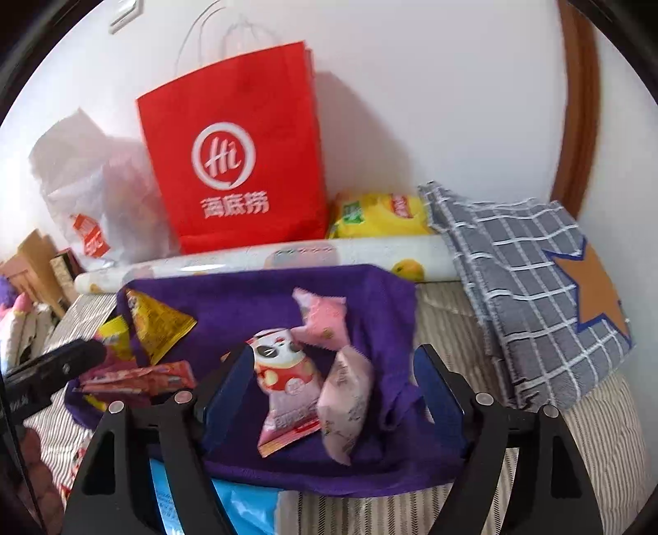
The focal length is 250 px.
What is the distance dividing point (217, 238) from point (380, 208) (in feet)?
0.76

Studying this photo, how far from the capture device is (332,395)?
147mm

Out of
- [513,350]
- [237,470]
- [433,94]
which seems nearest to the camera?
[237,470]

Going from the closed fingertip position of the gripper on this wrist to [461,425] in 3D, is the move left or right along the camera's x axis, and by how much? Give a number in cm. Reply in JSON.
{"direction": "right", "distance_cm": 3.8}

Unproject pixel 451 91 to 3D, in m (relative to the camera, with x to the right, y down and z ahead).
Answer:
(0.175, -0.281, 0.269)

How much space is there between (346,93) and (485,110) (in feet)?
0.72

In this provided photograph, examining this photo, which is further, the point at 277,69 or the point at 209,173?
the point at 209,173

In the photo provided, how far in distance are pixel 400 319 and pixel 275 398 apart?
128 mm

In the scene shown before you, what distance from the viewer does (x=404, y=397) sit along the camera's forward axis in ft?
0.48

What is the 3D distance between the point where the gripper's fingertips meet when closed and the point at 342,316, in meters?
0.10

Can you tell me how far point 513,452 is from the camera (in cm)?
12.7

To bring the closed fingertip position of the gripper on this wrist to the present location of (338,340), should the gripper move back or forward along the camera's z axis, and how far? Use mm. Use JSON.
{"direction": "forward", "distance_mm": 87}

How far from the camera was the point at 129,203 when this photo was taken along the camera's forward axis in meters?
0.28

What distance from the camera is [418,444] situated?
12.3 centimetres

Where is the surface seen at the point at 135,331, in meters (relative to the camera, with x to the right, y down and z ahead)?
(-0.247, 0.063, 0.239)

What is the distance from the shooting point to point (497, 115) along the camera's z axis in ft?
0.92

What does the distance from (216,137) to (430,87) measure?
0.989 feet

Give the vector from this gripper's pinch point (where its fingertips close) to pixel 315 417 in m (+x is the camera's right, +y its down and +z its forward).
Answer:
(-0.014, 0.057, 0.025)

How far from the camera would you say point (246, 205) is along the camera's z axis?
289 mm

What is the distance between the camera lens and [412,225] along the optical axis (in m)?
0.33

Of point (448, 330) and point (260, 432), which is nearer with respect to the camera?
point (260, 432)

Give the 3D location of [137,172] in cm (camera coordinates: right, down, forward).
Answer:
(-31.6, -17.4, 28.8)

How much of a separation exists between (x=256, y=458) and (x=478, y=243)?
0.27 m

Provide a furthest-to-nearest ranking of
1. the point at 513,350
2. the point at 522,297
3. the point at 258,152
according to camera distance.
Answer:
the point at 258,152 → the point at 522,297 → the point at 513,350

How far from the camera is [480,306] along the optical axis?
8.43 inches

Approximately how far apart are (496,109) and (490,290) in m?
0.32
